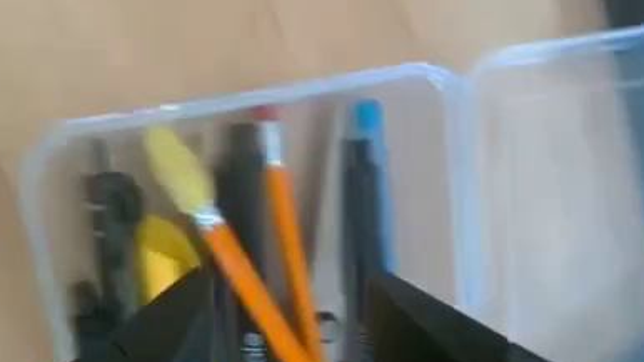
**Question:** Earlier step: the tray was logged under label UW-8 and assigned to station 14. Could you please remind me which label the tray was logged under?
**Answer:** Label UW-8

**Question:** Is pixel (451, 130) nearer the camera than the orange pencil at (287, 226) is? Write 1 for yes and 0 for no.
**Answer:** 0

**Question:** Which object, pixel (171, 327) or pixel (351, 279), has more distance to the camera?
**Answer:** Pixel (351, 279).

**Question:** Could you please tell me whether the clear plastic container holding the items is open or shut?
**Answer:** The clear plastic container is open.

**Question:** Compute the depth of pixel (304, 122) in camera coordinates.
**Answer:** Approximately 17.3 centimetres.

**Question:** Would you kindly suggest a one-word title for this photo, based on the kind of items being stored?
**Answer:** Stationery

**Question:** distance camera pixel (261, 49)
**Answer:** Approximately 16.3 centimetres.

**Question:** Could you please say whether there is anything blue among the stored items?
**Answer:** Yes, there is.

